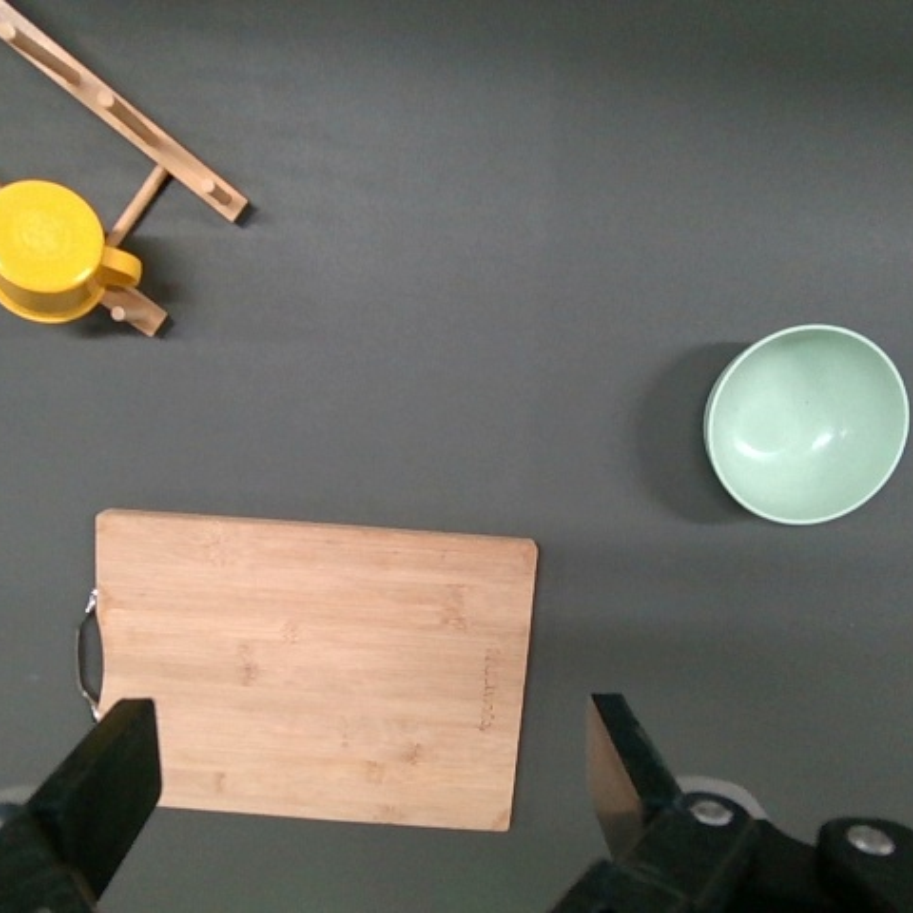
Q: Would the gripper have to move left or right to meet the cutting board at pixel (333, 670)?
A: It's left for the cutting board.
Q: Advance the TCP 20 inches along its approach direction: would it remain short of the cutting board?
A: No.
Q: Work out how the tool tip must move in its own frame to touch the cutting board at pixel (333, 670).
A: You'd move 2.3 inches left, 5.2 inches down and 15.5 inches forward.
